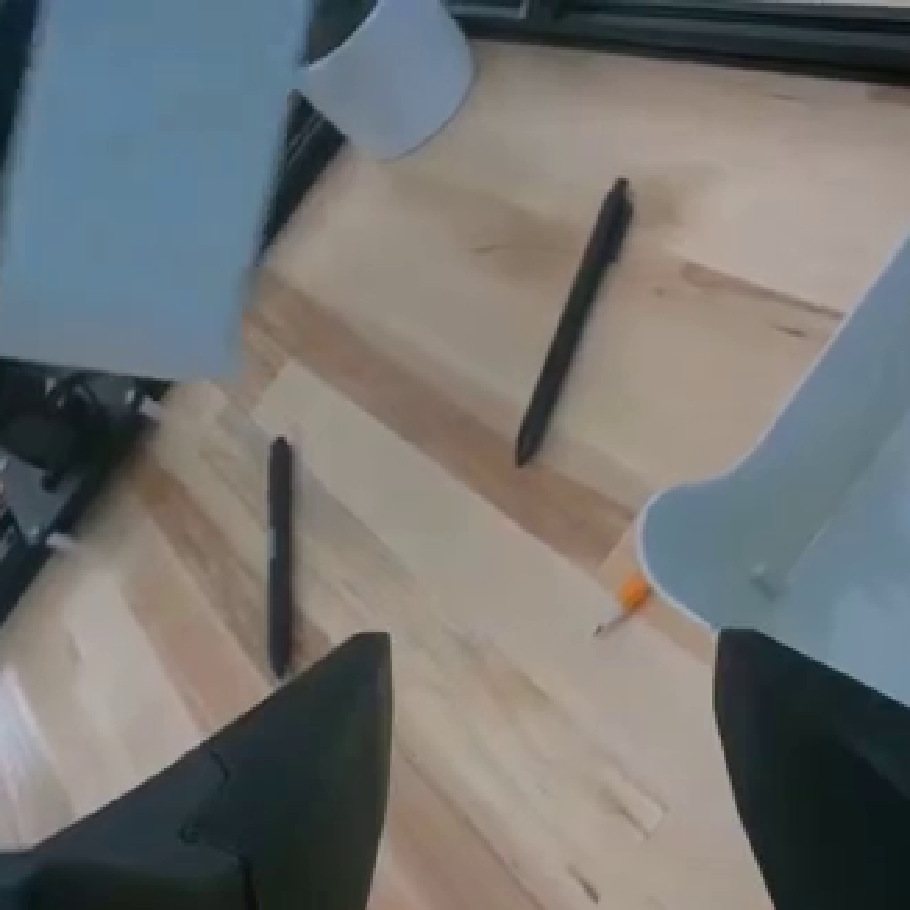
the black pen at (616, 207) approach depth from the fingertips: 34cm.
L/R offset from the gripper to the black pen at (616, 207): Right: 6cm.
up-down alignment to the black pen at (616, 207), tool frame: Up: 4cm.
